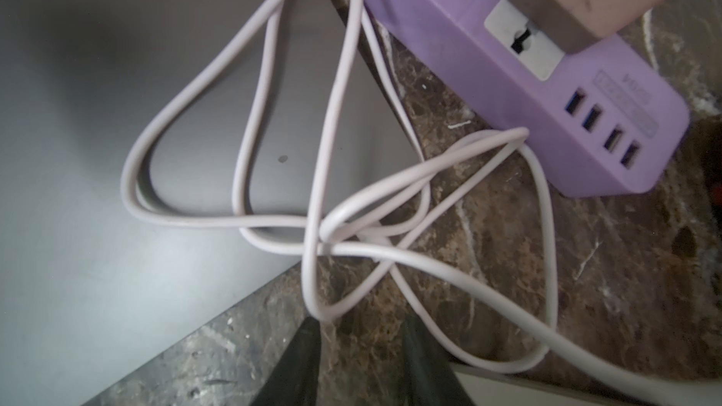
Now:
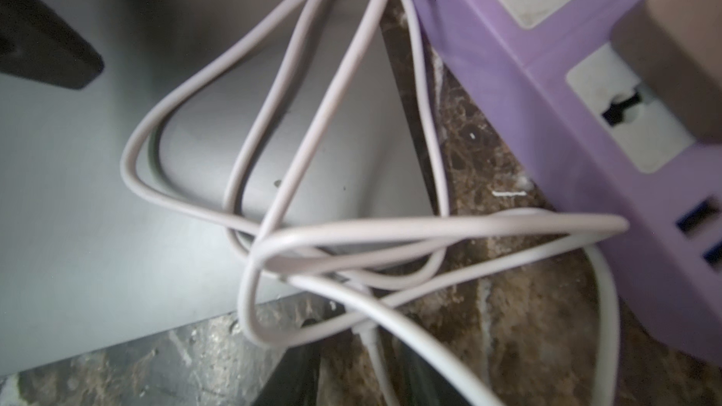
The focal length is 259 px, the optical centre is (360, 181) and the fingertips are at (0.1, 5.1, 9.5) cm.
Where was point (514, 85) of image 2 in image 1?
[451, 38]
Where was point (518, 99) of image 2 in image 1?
[456, 48]
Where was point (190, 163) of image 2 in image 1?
[188, 184]
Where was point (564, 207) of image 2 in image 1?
[498, 124]
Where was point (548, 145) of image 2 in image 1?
[482, 78]
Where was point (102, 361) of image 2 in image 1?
[138, 385]
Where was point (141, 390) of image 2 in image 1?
[192, 392]
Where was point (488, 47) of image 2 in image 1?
[428, 11]
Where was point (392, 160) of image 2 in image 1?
[381, 126]
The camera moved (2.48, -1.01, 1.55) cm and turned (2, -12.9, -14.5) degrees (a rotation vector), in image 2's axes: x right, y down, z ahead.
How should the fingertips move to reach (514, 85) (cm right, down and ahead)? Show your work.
Match in image 1: (451, 38)
Lens distortion: small
Corrected for the turn = (451, 38) rotated by (-2, 12.9, 14.5) degrees = (558, 70)
Parallax in x = 558 - 514 = 44 px
Pixels from centre = 558 - 360 = 198 px
Depth = (focal length · move right - pixels from centre · move ahead) / parallax = (259 · 2.48 - 198 · 1.55) / 44 = (642.32 - 306.9) / 44 = 335.42 / 44 = 7.6 cm
Right of the camera ≈ 4.6 cm
Down from the camera ≈ -2.6 cm
From the fingertips = (right, down, depth) - fingertips = (4.6, -2.6, 7.6) - (0.1, 5.1, 9.5) = (4.5, -7.7, -1.9) cm
Between the fingers? no
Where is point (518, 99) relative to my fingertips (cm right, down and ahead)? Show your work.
Match in image 1: (456, 48)
Lens distortion: small
Corrected for the turn = (456, 48) rotated by (-2, 12.9, 14.5) degrees = (562, 81)
Parallax in x = 562 - 518 = 44 px
Pixels from centre = 562 - 360 = 202 px
Depth = (focal length · move right - pixels from centre · move ahead) / parallax = (259 · 2.48 - 202 · 1.55) / 44 = (642.32 - 313.1) / 44 = 329.22 / 44 = 7.5 cm
Right of the camera ≈ 4.6 cm
Down from the camera ≈ -2.2 cm
From the fingertips = (right, down, depth) - fingertips = (4.6, -2.2, 7.5) - (0.1, 5.1, 9.5) = (4.5, -7.3, -2.0) cm
Between the fingers? no
